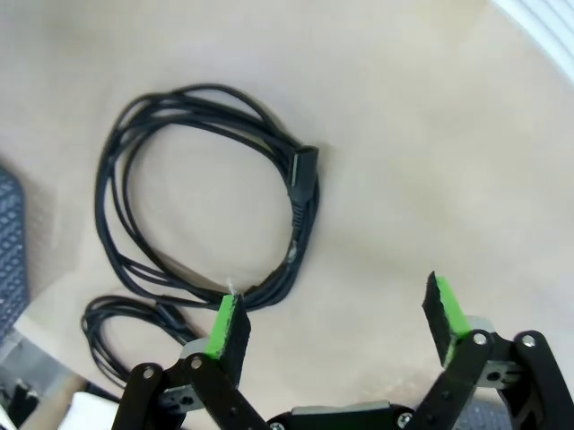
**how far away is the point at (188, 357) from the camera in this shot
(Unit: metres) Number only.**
0.103

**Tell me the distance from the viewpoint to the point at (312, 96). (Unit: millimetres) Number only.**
193

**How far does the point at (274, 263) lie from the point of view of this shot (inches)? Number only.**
9.8

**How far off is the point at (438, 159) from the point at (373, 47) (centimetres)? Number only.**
8.5

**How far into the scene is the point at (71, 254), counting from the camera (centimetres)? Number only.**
27.2

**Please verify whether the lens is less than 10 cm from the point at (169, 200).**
no

